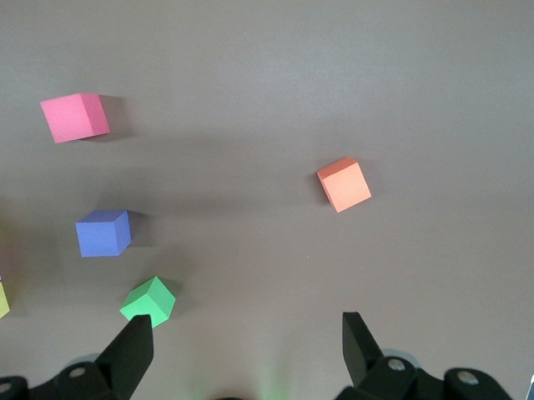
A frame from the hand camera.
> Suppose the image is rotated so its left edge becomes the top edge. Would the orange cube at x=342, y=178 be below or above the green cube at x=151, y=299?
below
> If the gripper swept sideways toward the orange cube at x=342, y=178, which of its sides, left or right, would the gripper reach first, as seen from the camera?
left
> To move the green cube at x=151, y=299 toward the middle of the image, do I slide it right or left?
right
